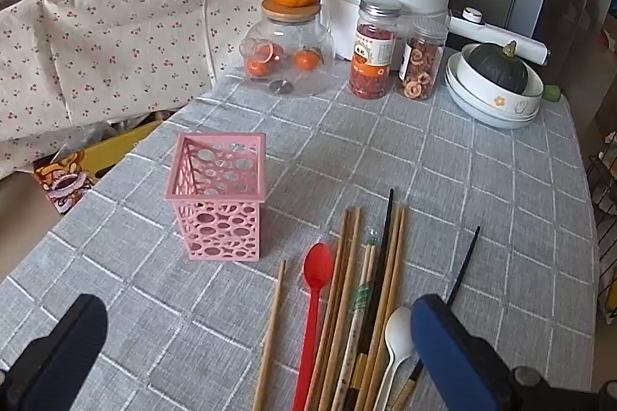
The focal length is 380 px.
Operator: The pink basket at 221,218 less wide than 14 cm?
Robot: Yep.
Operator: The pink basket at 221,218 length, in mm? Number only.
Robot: 118
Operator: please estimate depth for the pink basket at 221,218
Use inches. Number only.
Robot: 12.2
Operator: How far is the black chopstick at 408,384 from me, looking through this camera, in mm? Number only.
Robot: 270
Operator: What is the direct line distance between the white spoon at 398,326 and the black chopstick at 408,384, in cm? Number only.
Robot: 5.4
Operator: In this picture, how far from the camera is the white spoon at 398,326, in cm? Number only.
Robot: 30.1
